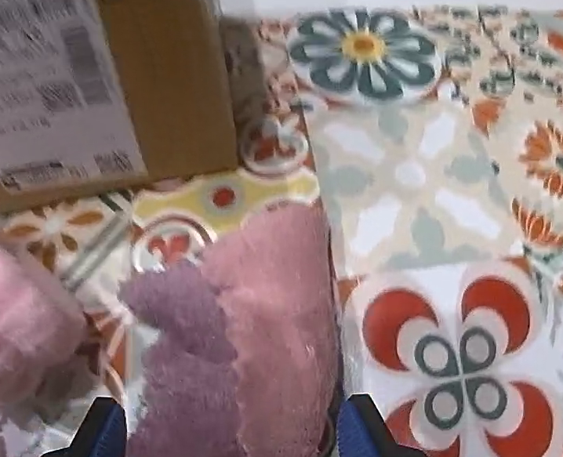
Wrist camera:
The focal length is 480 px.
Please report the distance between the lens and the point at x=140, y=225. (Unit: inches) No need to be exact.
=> I'd estimate 9 inches.
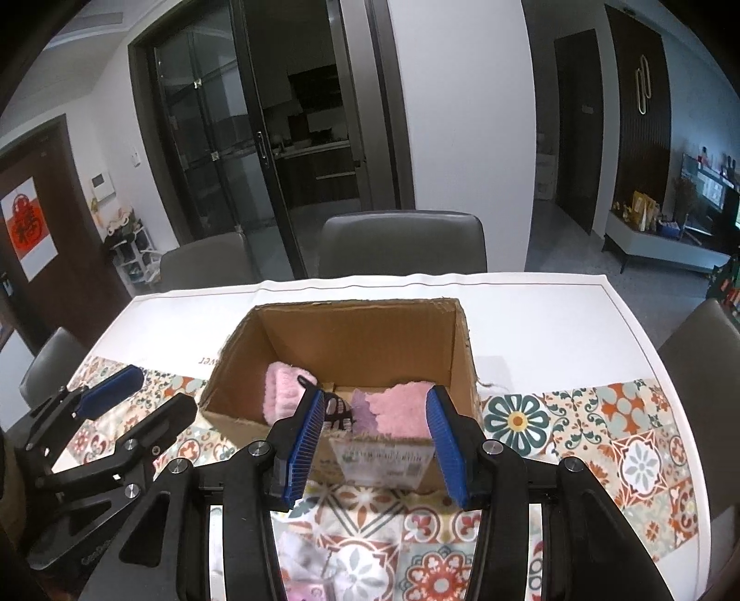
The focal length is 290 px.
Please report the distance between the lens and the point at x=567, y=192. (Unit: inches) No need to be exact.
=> I'd estimate 94 inches.
